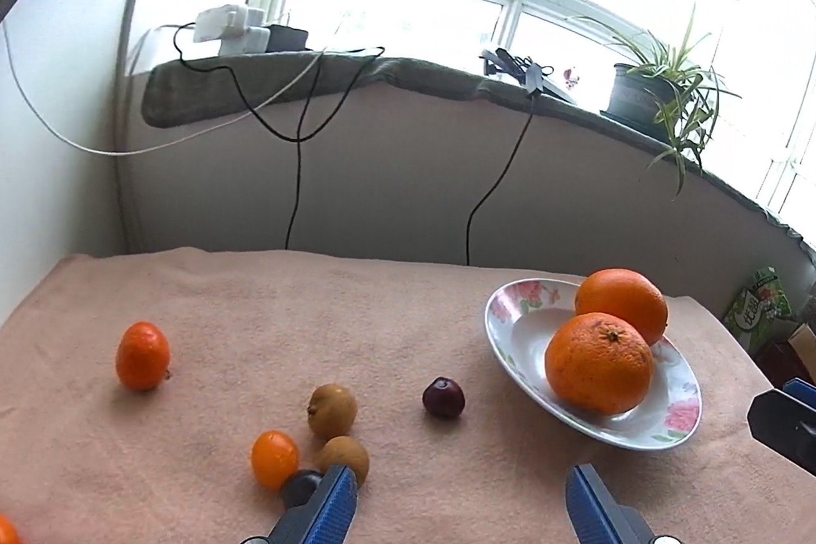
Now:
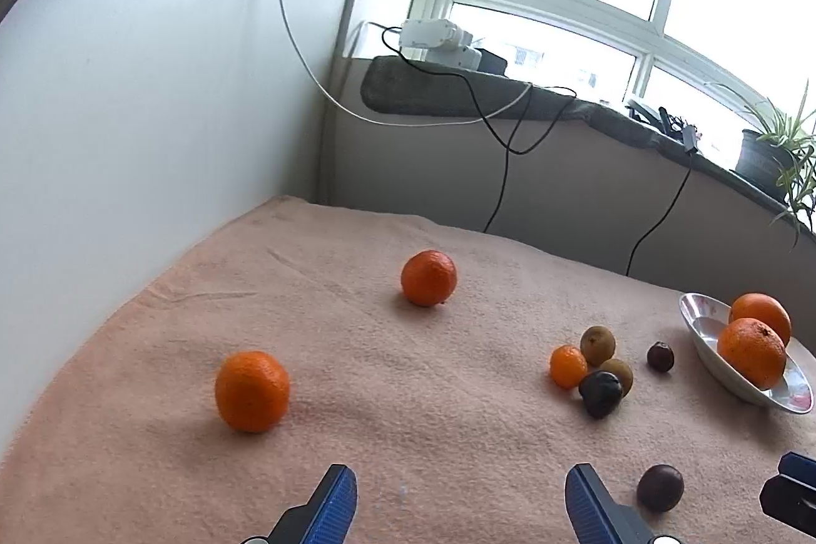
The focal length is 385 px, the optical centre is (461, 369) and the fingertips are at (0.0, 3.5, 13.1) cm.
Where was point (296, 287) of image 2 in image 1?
[44, 391]
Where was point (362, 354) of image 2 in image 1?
[74, 479]
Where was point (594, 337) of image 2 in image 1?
[316, 406]
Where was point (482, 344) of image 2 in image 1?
[190, 436]
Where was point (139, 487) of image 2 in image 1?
out of view
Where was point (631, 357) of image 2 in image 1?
[399, 405]
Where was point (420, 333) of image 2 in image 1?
[130, 435]
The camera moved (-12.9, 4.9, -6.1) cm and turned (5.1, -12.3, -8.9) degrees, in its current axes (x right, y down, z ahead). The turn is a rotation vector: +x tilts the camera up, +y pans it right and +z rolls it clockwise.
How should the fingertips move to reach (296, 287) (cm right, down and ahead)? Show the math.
In image 1: (44, 391)
Lens distortion: too large to triangulate
Depth by eye ≈ 26.0 cm
Right of the camera ≈ -12.1 cm
Down from the camera ≈ -6.0 cm
Offset = (right, down, depth) − fingertips = (-12.1, -6.0, 26.0) − (0.0, 3.5, 13.1) = (-12.1, -9.5, 12.9) cm
Between the fingers? no
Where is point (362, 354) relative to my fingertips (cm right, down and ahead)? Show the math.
In image 1: (74, 479)
Lens distortion: too large to triangulate
Depth by eye ≈ 21.9 cm
Right of the camera = (x − centre x) × depth ÷ focal length = (362 − 461) × 21.9 ÷ 385 = -5.6 cm
Down from the camera = (y − centre y) × depth ÷ focal length = (354 − 369) × 21.9 ÷ 385 = -0.9 cm
Offset = (right, down, depth) − fingertips = (-5.6, -0.9, 21.9) − (0.0, 3.5, 13.1) = (-5.6, -4.4, 8.8) cm
Between the fingers? no
